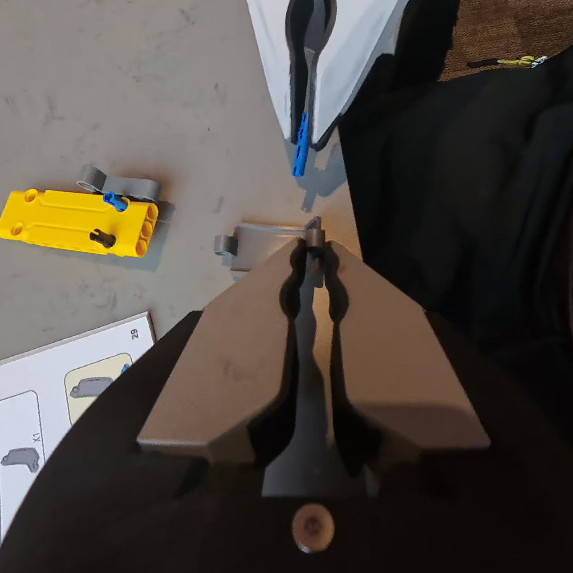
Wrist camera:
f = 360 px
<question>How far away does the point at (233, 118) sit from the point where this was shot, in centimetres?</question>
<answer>17.6 cm</answer>
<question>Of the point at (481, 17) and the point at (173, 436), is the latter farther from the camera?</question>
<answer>no</answer>
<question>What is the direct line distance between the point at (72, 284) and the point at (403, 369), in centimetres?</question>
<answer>15.1 cm</answer>
